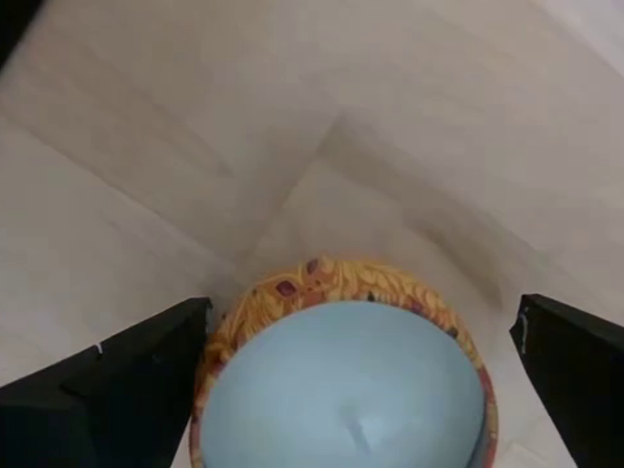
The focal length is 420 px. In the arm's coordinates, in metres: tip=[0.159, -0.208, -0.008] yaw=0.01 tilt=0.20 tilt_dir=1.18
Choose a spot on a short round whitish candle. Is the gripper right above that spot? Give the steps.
Short round whitish candle: pixel (349, 390)
Spot straight below the gripper: (362, 309)
Gap right in the picture ≈ -0.006 m
Gap up in the picture ≈ -0.009 m
Picture right, in the arm's axes = (cos(yaw), sin(yaw)) = (cos(0.01), sin(0.01)) = (1.000, 0.010)
Picture up, in the arm's axes = (-sin(yaw), cos(yaw)) = (-0.010, 1.000)
Move = gap right × picture right + gap up × picture up = -0.006 × (1.000, 0.010) + (-0.009) × (-0.010, 1.000) = (-0.006, -0.009) m
New position = tip + move = (0.159, -0.208) + (-0.006, -0.009) = (0.153, -0.217) m
Distance to move = √((-0.006)² + (-0.009)²) = 0.011 m
Lined up (within 0.02 m)? 0.011 < 0.02, so yes
